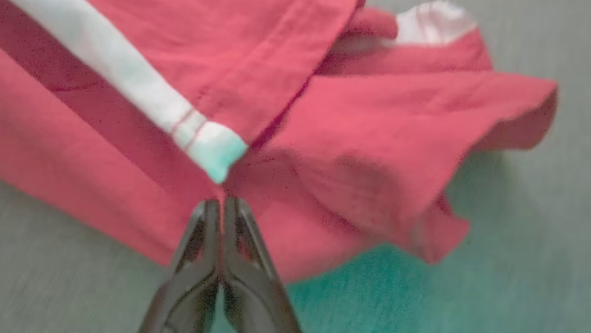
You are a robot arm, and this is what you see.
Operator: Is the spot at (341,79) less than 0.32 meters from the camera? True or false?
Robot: true
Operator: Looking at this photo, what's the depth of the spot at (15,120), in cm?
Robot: approximately 11.0 centimeters
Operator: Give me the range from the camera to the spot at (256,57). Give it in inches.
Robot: approximately 5.1 inches
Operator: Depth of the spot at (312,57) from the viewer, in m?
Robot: approximately 0.134 meters
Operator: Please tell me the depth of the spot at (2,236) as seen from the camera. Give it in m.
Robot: approximately 0.128 meters
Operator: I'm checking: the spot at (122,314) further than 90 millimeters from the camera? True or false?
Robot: true
